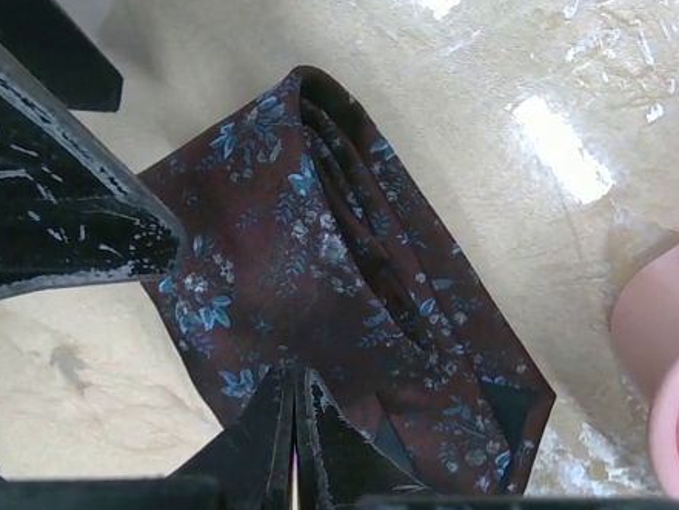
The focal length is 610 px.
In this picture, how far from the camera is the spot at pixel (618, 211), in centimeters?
Roughly 19.5 centimeters.
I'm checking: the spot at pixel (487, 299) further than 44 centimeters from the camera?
No.
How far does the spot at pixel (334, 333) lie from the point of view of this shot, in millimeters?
Roughly 150 millimeters.
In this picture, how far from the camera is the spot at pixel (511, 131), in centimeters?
Roughly 19.7 centimeters.
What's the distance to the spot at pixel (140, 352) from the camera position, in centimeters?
Roughly 23.5 centimeters.
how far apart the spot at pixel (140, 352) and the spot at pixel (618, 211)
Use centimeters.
Roughly 17.8 centimeters.
